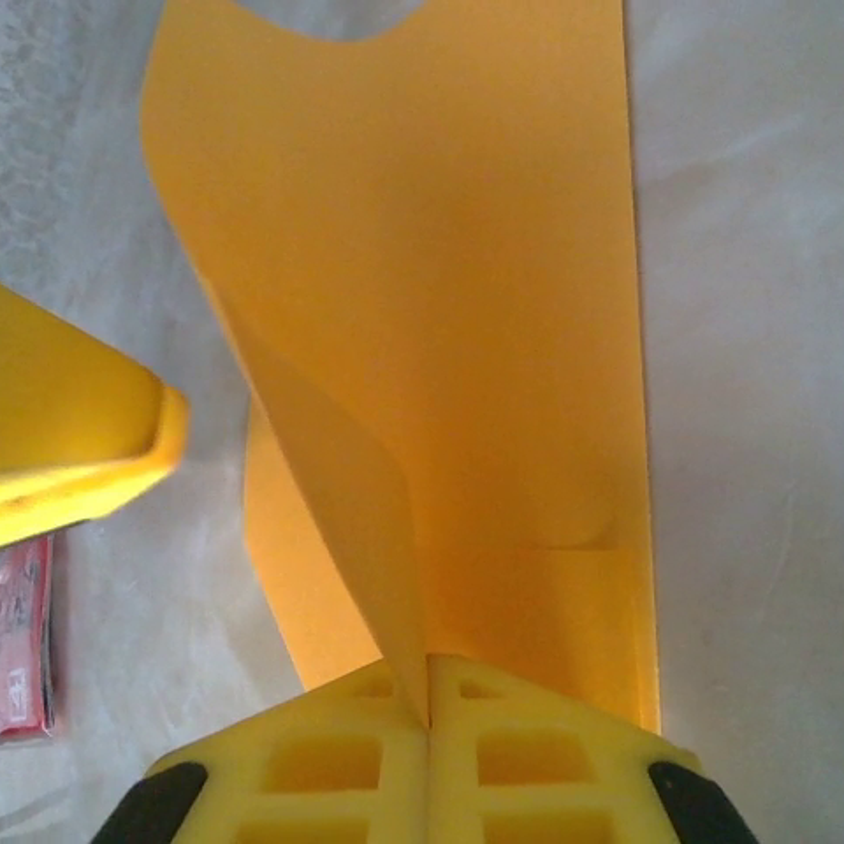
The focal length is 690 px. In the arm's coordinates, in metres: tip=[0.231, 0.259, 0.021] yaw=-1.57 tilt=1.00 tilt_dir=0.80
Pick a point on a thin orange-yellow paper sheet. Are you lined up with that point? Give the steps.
Thin orange-yellow paper sheet: pixel (398, 206)
Spot straight below the gripper: (489, 679)
Gap right in the picture: about -0.018 m
Gap up in the picture: about 0.081 m
Picture right, in the arm's axes = (cos(yaw), sin(yaw)) = (cos(-1.57), sin(-1.57)) = (0.001, -1.000)
Picture up, in the arm's axes = (-sin(yaw), cos(yaw)) = (1.000, 0.001)
Move = gap right * picture right + gap up * picture up = -0.018 * (0.001, -1.000) + 0.081 * (1.000, 0.001) = (0.081, 0.018) m
Goal = tip + move = (0.231, 0.259) + (0.081, 0.018) = (0.312, 0.277) m
Length of the move = sqrt(0.081^2 + 0.018^2) = 0.083 m
Lined up (within 0.02 m)? 0.083 >= 0.02, so no
